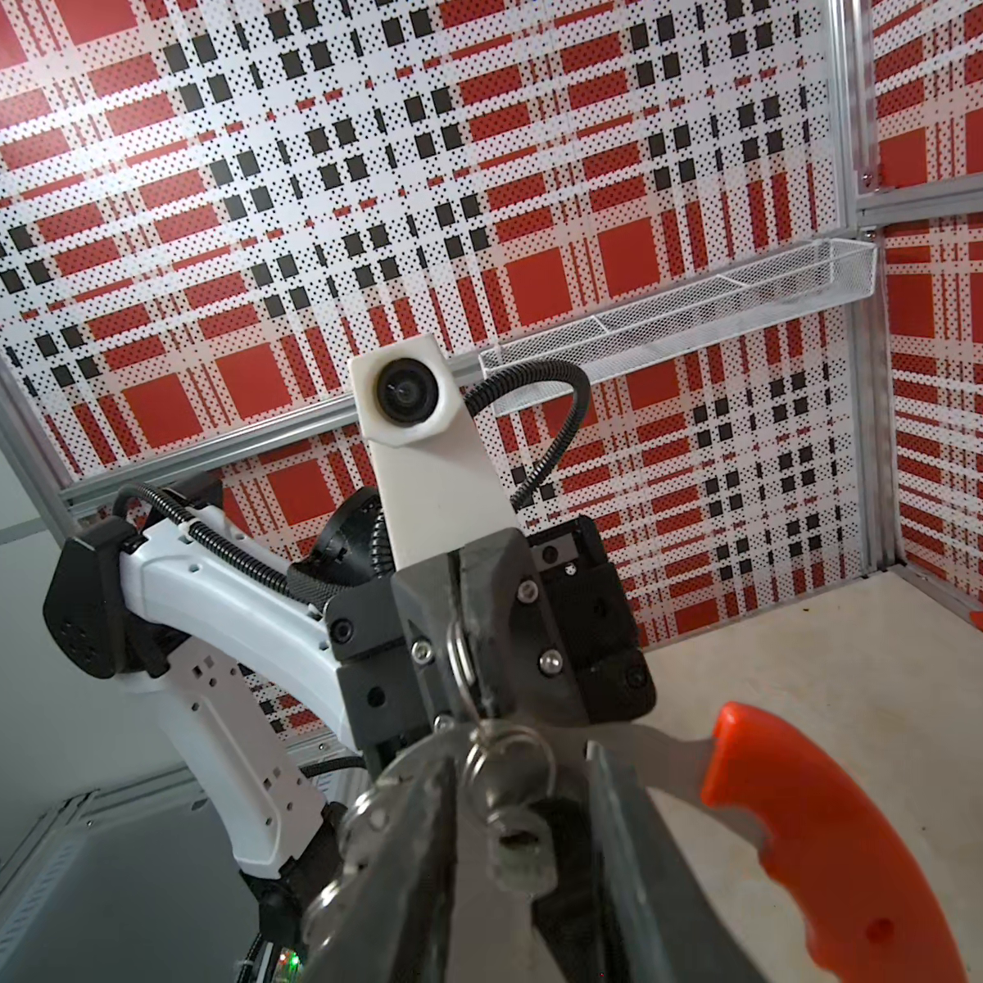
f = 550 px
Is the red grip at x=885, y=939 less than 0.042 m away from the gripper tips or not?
No
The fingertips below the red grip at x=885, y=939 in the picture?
No
